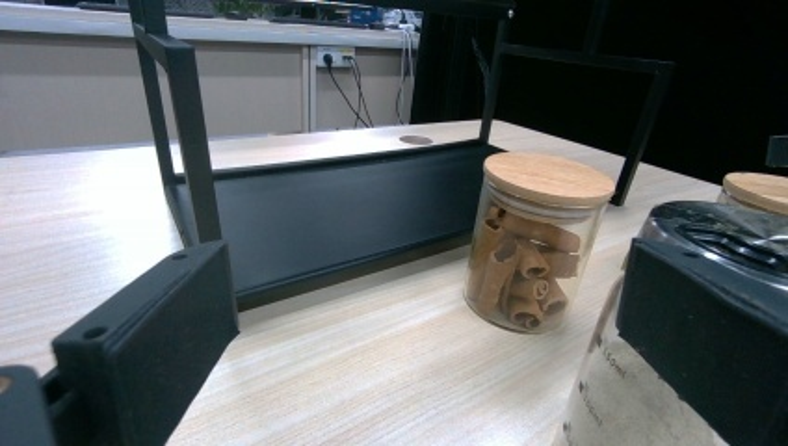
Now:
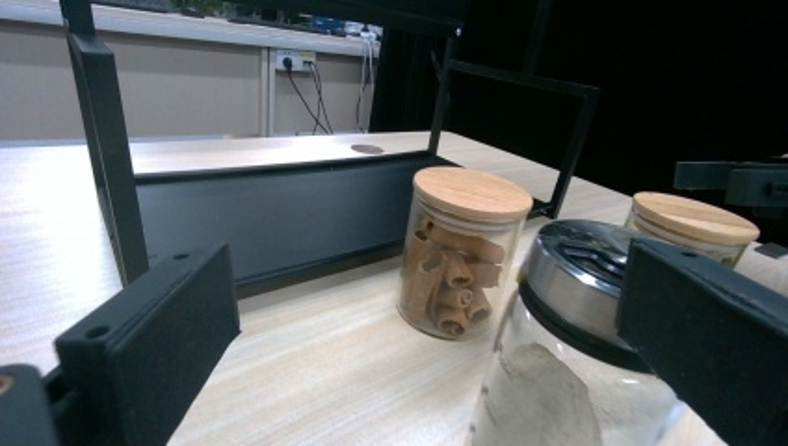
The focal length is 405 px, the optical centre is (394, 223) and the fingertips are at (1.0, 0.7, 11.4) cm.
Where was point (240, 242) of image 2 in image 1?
[301, 236]
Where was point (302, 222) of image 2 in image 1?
[358, 214]
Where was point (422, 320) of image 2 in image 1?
[493, 312]
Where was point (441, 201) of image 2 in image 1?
[515, 186]
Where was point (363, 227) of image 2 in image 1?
[423, 218]
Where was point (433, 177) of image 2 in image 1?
[504, 163]
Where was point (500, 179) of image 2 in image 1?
[575, 163]
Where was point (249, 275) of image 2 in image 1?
[313, 269]
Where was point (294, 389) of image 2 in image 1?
[370, 382]
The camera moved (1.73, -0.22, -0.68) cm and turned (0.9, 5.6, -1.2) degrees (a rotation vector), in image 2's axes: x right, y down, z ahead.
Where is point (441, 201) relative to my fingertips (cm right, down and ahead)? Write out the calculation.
Match in image 1: (515, 186)
Lens distortion: small
Corrected for the turn = (515, 186) rotated by (-0.9, -5.6, 1.2) degrees = (474, 195)
Disparity in x = 474 - 441 = 33 px
Pixels from centre = 474 - 394 = 80 px
Depth = (focal length * move right - pixels from centre * move ahead) / disparity = (405 * 1.73 - 80 * (-0.68)) / 33 = (700.65 - (-54.4)) / 33 = 755.05 / 33 = 22.9 cm
Right of the camera = (x - centre x) * depth / focal length = (441 - 394) * 22.9 / 405 = 2.7 cm
Down from the camera = (y - centre y) * depth / focal length = (201 - 223) * 22.9 / 405 = -1.2 cm
Offset = (right, down, depth) - fingertips = (2.7, -1.2, 22.9) - (1.0, 0.7, 11.4) = (1.7, -1.9, 11.5) cm
Between the fingers? no
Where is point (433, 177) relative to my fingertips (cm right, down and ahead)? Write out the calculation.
Match in image 1: (504, 163)
Lens distortion: small
Corrected for the turn = (504, 163) rotated by (-0.9, -5.6, 1.2) degrees = (463, 173)
Disparity in x = 463 - 433 = 30 px
Pixels from centre = 463 - 394 = 69 px
Depth = (focal length * move right - pixels from centre * move ahead) / disparity = (405 * 1.73 - 69 * (-0.68)) / 30 = (700.65 - (-46.92)) / 30 = 747.57 / 30 = 24.9 cm
Right of the camera = (x - centre x) * depth / focal length = (433 - 394) * 24.9 / 405 = 2.4 cm
Down from the camera = (y - centre y) * depth / focal length = (177 - 223) * 24.9 / 405 = -2.8 cm
Offset = (right, down, depth) - fingertips = (2.4, -2.8, 24.9) - (1.0, 0.7, 11.4) = (1.4, -3.5, 13.5) cm
Between the fingers? no
